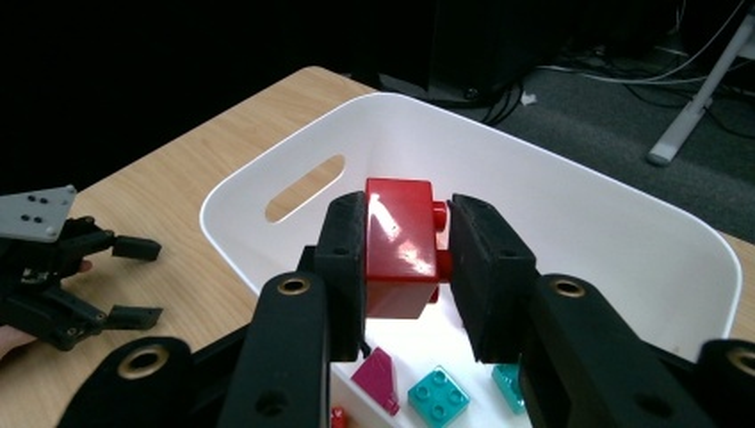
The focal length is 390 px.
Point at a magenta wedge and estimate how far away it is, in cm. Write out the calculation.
Pixel: (378, 378)
Edge pixels: (364, 361), (396, 393)
Apparent span = √((396 − 364)² + (393 − 361)²) = 45 px
True span ≈ 3.1 cm
Depth = focal length × true span ÷ apparent span = 390 × 3.1 ÷ 45 = 26.9 cm
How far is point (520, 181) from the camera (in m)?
0.269
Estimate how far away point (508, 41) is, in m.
1.507
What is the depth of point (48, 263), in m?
0.309
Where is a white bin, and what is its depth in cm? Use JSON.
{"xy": [622, 222], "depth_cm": 23.1}
